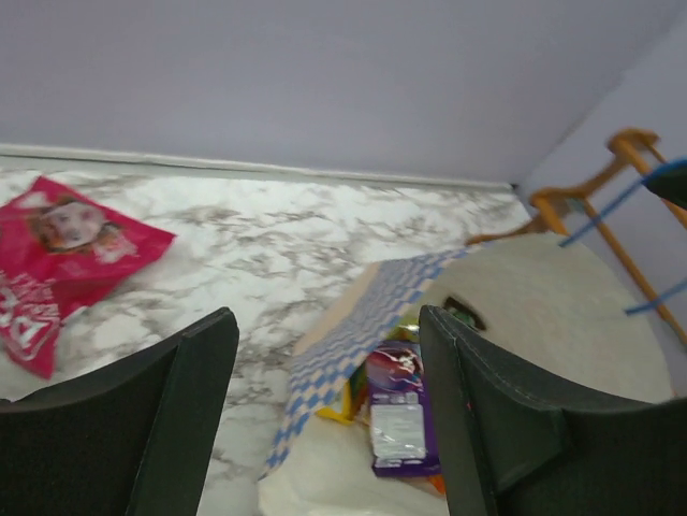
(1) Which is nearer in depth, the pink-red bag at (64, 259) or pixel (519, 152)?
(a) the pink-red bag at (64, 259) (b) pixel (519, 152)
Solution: (a) the pink-red bag at (64, 259)
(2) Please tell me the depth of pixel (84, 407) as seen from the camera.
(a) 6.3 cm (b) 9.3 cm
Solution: (a) 6.3 cm
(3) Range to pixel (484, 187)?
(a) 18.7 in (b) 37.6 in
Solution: (b) 37.6 in
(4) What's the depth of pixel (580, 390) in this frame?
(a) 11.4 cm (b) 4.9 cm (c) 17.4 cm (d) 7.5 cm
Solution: (d) 7.5 cm
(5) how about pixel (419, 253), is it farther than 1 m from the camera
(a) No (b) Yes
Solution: (a) No
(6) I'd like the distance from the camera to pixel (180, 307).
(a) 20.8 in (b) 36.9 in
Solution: (a) 20.8 in
